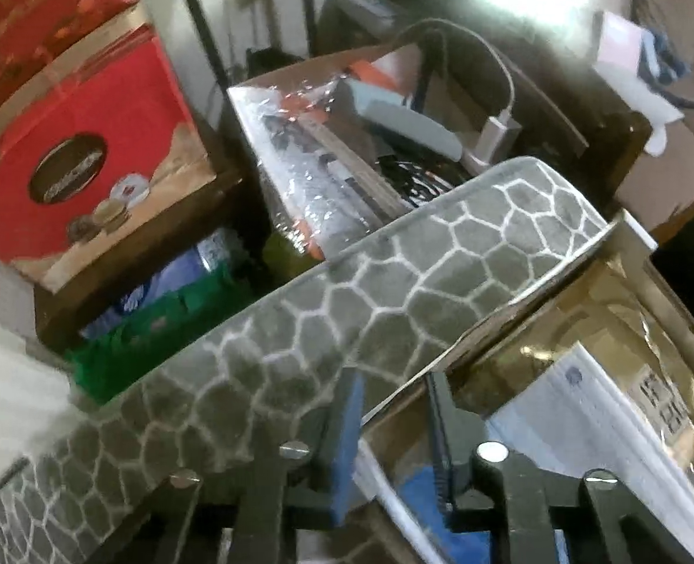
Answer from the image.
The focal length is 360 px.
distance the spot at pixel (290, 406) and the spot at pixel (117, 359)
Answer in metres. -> A string stretched from the spot at pixel (290, 406) to the spot at pixel (117, 359) would measure 0.435 m.
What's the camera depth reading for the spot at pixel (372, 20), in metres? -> The spot at pixel (372, 20) sits 0.597 m from the camera.
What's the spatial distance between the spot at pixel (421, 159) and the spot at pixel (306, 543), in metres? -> Taking depth into account, the spot at pixel (421, 159) and the spot at pixel (306, 543) are 0.449 m apart.
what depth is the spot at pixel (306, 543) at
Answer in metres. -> Measured from the camera, the spot at pixel (306, 543) is 0.146 m away.
